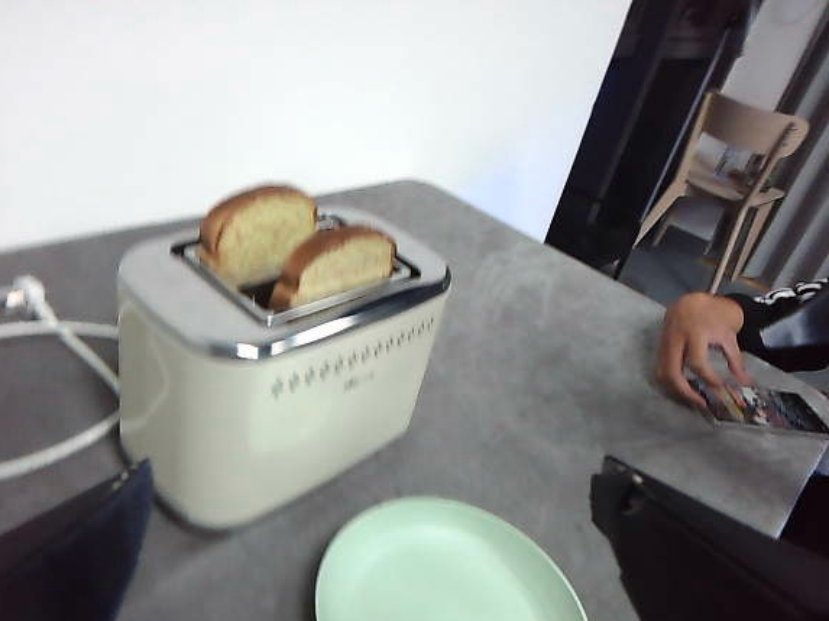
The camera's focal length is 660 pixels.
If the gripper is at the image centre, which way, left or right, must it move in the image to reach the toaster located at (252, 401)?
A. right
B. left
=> B
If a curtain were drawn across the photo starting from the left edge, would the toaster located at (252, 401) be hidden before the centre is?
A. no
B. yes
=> B
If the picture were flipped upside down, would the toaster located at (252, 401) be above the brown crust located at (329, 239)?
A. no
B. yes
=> B
